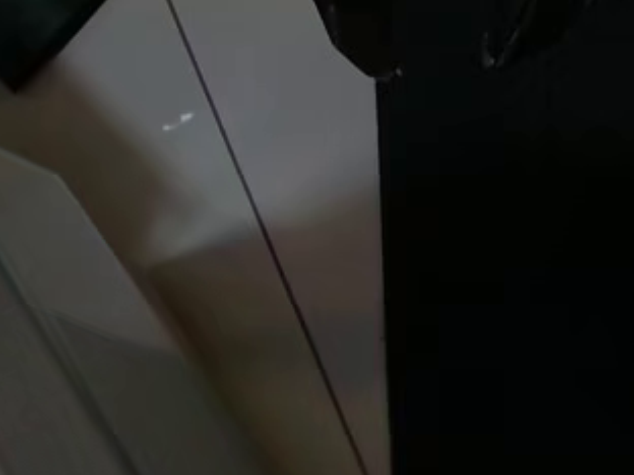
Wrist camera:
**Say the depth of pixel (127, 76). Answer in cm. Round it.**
Roughly 64 cm from the viewpoint.

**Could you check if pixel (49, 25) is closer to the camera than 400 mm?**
No.

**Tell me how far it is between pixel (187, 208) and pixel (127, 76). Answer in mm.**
Just about 113 mm.

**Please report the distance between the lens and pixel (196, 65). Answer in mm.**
Roughly 644 mm.

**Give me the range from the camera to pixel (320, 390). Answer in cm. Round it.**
Somewhere near 66 cm.

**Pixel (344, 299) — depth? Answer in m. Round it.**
It's roughly 0.67 m from the lens.

